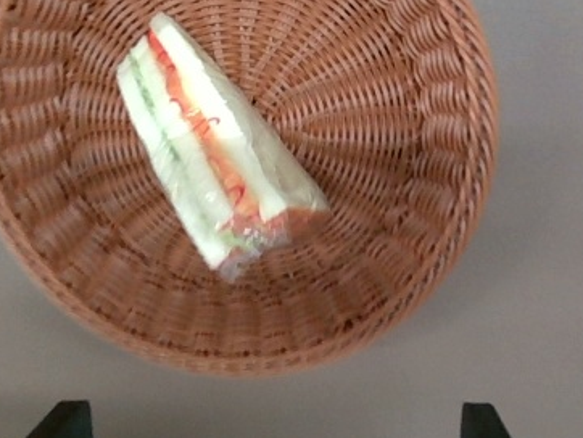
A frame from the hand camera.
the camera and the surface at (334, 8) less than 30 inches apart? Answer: yes
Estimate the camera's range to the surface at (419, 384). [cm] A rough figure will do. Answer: ~44 centimeters
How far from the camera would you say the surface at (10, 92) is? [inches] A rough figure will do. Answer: ~14 inches
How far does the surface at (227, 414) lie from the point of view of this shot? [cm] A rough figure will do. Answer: ~46 centimeters
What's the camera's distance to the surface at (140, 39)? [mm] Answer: ~352 millimeters
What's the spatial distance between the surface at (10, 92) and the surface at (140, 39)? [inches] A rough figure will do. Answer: ~3 inches
